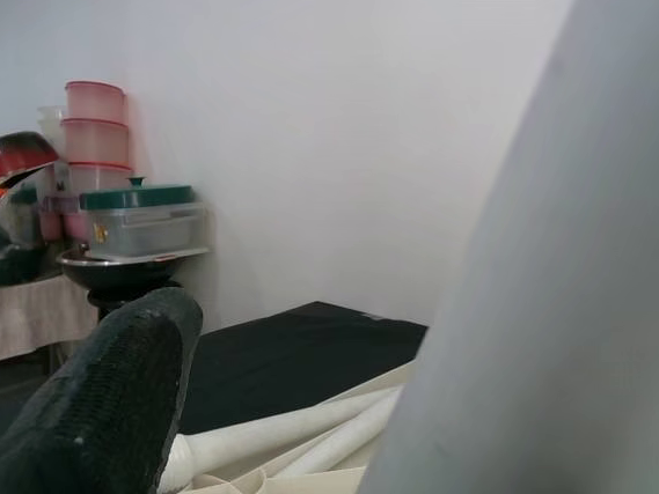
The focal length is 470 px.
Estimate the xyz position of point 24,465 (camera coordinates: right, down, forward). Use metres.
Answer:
(-0.042, 0.030, 0.063)

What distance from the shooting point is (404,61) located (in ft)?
2.820

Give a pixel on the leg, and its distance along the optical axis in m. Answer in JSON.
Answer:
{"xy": [546, 323], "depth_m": 0.090}

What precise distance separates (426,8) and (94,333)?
895 mm

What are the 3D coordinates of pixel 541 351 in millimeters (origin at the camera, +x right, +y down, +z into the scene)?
(40, 20, 90)

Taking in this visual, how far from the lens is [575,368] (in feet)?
0.290

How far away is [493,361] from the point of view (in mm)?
107

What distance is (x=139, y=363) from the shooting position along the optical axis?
0.216ft

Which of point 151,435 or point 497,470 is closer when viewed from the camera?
point 151,435

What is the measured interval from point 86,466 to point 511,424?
0.252 feet

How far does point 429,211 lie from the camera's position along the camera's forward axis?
2.804 ft

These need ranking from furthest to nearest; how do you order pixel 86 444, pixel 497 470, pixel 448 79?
pixel 448 79
pixel 497 470
pixel 86 444

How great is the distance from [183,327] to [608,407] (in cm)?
8.0

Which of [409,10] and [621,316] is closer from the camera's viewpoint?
[621,316]

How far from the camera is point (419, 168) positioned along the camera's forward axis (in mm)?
859

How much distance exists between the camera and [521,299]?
102 mm

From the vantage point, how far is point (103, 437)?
2.39 inches

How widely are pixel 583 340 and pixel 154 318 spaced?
76 millimetres
